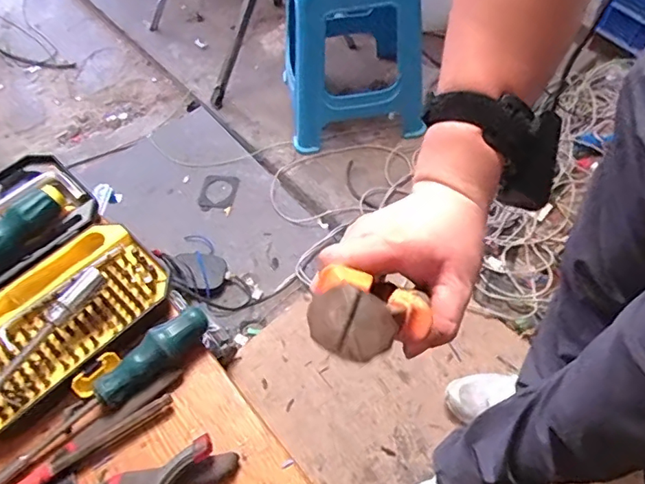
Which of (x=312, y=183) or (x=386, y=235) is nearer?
(x=386, y=235)

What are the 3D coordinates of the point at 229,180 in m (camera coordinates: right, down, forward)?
(-0.282, -0.187, 1.542)

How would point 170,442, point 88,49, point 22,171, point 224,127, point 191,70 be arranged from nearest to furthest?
point 170,442 → point 22,171 → point 224,127 → point 191,70 → point 88,49

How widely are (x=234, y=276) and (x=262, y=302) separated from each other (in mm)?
104

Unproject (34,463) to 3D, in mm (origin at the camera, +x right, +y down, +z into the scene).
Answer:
(-205, 158, 356)

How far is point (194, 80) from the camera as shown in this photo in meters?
1.866

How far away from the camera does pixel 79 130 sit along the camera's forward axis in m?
1.850

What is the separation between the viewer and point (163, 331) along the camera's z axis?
384mm

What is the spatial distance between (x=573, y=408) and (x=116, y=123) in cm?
176.1

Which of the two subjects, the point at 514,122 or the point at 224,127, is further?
the point at 224,127

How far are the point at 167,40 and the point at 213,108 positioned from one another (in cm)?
62.7

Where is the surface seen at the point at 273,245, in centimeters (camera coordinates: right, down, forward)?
(-13.5, 0.8, 137.8)

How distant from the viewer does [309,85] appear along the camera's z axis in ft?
4.666

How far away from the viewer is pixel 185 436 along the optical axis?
0.371 meters

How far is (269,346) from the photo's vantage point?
3.899 ft

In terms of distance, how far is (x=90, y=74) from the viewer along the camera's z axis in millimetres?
2128

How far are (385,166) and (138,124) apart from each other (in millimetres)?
949

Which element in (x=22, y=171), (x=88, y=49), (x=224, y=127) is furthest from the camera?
(x=88, y=49)

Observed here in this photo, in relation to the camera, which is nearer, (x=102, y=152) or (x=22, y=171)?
(x=22, y=171)

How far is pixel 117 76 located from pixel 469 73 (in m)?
2.059

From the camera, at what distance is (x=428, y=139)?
1.196 feet

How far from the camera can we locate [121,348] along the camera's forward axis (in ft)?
1.310

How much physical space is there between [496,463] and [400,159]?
0.881m
